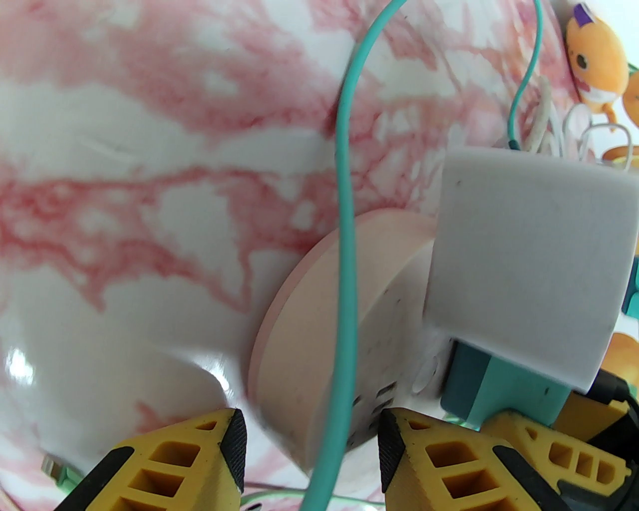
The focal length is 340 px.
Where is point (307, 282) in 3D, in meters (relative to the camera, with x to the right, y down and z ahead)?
(-0.001, 0.007, 0.088)

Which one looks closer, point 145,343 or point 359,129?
point 145,343

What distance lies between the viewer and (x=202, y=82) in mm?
66

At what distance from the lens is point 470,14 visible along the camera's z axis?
0.119 metres

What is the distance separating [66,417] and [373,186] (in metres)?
0.116

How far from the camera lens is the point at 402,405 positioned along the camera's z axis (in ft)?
0.317

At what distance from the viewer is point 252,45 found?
0.230 feet

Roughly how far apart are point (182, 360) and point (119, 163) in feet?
0.170

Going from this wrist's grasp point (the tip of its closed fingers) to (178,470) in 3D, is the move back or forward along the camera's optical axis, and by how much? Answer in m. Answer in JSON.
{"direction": "back", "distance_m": 0.036}

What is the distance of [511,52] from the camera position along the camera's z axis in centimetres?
15.1

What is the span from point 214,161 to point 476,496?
92mm

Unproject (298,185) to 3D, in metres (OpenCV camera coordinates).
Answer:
(-0.003, -0.019, 0.089)

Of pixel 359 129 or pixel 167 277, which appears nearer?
pixel 167 277

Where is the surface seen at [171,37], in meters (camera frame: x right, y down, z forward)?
(-0.031, -0.050, 0.058)

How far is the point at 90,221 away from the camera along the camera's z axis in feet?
0.197

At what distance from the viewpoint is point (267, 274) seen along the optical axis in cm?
9.1

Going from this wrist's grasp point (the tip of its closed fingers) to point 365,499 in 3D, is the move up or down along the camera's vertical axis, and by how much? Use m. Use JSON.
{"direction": "down", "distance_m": 0.121}

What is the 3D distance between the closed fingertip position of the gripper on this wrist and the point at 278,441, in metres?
0.010

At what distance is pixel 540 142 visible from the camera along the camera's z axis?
199 mm

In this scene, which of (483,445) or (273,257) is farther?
(273,257)

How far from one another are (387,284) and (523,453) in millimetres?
71

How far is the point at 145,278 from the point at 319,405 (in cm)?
5.0

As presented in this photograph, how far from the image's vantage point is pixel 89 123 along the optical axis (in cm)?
5.4

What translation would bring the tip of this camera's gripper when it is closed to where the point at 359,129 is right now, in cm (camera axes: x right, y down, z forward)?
(2.0, -8.4, 0.5)

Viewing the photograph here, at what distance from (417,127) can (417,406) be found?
0.324 feet
